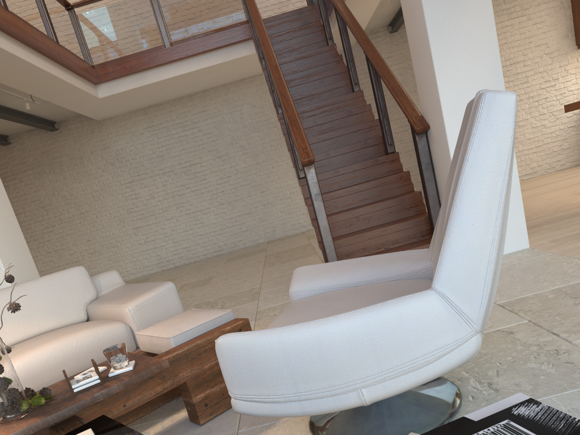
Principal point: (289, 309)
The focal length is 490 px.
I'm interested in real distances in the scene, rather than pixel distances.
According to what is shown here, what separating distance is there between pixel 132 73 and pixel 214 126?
1849mm

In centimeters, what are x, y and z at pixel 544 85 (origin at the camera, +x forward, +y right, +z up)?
(740, 382, 335)

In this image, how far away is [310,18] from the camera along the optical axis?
692cm

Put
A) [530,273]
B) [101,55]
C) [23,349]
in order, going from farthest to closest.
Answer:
[101,55] > [530,273] > [23,349]

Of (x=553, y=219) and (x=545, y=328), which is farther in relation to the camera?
(x=553, y=219)

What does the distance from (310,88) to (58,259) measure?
19.6 feet

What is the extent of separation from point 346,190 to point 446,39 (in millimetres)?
1550

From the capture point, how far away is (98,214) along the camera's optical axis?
918cm

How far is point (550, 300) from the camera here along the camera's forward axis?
2497mm

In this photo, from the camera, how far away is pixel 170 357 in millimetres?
2072

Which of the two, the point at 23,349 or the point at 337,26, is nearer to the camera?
the point at 23,349

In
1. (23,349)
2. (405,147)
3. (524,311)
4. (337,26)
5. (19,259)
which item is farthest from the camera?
(337,26)

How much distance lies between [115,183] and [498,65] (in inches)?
291

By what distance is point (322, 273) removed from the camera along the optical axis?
7.16 feet

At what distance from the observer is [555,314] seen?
231 centimetres

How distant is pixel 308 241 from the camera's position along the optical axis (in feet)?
25.1

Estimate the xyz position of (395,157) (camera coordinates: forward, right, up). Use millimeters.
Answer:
(4749, 1010, 1460)

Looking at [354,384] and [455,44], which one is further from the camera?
[455,44]

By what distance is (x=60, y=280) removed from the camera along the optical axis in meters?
3.39

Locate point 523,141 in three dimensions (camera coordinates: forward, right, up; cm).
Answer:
(759, 359, 258)

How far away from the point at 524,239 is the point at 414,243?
853mm

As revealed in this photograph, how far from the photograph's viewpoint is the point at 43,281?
3.33m

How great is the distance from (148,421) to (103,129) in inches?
312
